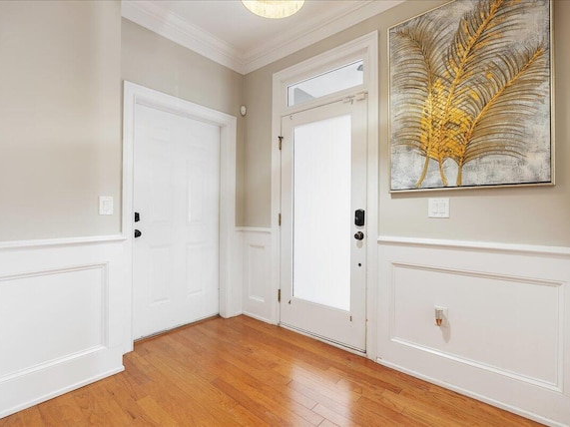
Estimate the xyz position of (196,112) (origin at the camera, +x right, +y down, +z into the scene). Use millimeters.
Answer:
(-854, -981, 2782)

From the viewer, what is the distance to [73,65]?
190 cm

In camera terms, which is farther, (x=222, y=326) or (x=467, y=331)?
(x=222, y=326)

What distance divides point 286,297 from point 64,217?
1878 millimetres

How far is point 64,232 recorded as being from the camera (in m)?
1.87

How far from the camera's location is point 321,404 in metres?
1.68

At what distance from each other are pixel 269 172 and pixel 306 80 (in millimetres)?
954

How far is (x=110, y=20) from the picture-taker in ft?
6.75

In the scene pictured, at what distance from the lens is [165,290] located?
271cm

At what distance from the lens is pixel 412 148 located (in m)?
1.96

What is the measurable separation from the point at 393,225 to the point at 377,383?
3.56 feet

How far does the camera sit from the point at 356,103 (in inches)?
89.5

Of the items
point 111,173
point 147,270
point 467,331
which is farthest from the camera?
point 147,270

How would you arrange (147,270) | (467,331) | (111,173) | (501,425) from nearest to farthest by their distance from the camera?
(501,425)
(467,331)
(111,173)
(147,270)

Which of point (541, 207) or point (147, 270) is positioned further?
point (147, 270)

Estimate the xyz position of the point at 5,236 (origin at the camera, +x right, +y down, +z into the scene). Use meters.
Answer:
(-1.57, 0.13, 1.67)

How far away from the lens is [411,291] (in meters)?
1.99

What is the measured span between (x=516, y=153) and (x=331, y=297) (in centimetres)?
169

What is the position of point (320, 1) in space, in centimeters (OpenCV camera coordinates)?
(29, -171, 227)

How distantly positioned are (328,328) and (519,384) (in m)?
1.31

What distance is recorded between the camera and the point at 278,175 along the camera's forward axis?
2.85 meters

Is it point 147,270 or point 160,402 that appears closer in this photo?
point 160,402

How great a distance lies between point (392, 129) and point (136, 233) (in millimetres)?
2262
